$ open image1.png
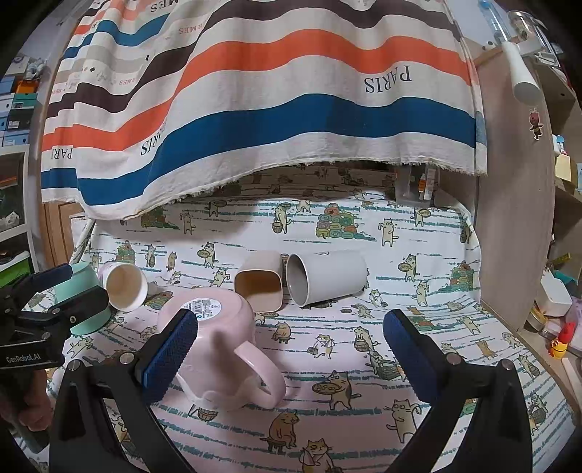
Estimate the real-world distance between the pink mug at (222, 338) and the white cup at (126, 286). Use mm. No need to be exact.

305 millimetres.

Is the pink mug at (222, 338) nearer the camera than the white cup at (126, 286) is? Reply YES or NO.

YES.

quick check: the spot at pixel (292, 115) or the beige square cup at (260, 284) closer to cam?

The spot at pixel (292, 115).

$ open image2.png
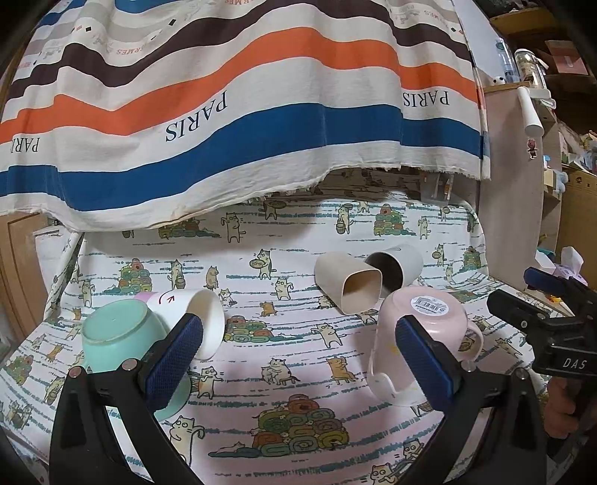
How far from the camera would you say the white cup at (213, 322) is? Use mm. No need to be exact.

264 millimetres.

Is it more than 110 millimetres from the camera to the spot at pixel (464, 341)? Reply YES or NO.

YES.

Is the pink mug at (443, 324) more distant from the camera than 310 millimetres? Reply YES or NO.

NO.

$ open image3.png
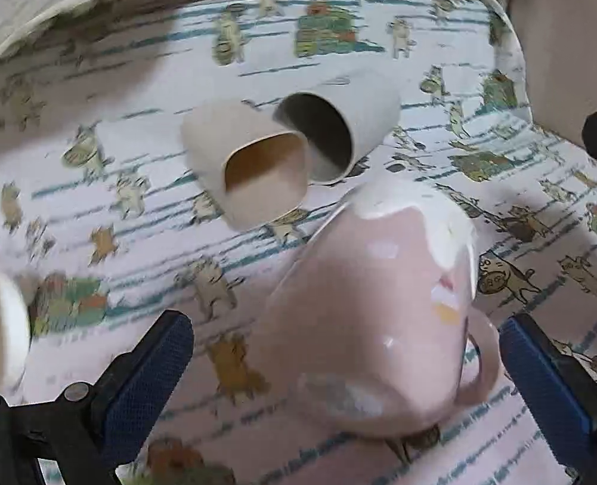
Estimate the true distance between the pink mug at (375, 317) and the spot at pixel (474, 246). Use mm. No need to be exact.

68 millimetres.

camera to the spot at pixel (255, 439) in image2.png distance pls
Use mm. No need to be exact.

136 millimetres.

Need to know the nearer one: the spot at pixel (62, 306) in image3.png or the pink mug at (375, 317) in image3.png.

The pink mug at (375, 317) in image3.png.

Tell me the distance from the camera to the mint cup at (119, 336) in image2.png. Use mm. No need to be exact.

121 millimetres.

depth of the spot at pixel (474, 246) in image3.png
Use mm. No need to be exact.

152 millimetres.

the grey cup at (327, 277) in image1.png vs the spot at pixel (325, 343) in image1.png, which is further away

The grey cup at (327, 277) in image1.png.

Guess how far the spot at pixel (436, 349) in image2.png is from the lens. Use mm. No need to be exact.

72 millimetres.

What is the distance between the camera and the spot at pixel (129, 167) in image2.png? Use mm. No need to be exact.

277 millimetres.

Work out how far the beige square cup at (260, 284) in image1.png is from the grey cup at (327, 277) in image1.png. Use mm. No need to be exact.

120 millimetres.

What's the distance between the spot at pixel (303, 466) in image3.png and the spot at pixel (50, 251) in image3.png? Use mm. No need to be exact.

255 millimetres.

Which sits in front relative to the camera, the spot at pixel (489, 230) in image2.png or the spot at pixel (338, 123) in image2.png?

The spot at pixel (338, 123) in image2.png.

